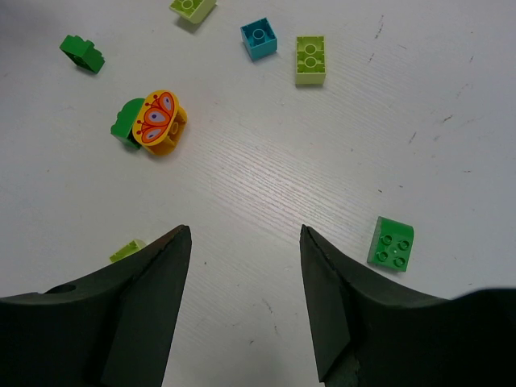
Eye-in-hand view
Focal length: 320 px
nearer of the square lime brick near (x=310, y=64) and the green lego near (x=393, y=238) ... green lego
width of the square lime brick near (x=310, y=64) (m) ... 0.031
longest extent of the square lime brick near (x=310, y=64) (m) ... 0.052
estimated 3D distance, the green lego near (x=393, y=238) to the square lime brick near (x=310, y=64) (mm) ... 204
